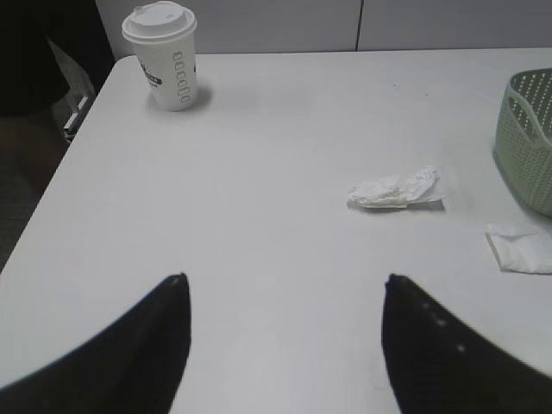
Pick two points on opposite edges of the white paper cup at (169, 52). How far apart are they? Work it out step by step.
Physical size ≈ 7.2 cm
Edges: (142, 67), (193, 41)
Size in the image = √((193 - 142)² + (67 - 41)²) = 57 px
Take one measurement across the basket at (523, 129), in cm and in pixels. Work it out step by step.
Physical size ≈ 14.1 cm
Edges: (523, 72), (523, 199)
Size in the image = 199 - 72 = 127 px
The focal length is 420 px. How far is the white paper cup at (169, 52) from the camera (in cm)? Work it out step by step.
Depth = focal length · physical size / size in the image = 420 · 7.2 / 57 = 53.1 cm
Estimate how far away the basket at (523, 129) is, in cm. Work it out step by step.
Depth = focal length · physical size / size in the image = 420 · 14.1 / 127 = 46.6 cm
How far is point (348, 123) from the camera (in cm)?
56.9
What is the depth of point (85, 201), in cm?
47.4
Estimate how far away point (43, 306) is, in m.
0.385
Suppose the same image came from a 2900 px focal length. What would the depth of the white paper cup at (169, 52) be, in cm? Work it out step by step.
Depth = focal length · physical size / size in the image = 2900 · 7.2 / 57 = 366.3 cm
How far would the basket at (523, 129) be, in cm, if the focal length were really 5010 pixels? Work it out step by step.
Depth = focal length · physical size / size in the image = 5010 · 14.1 / 127 = 556.2 cm
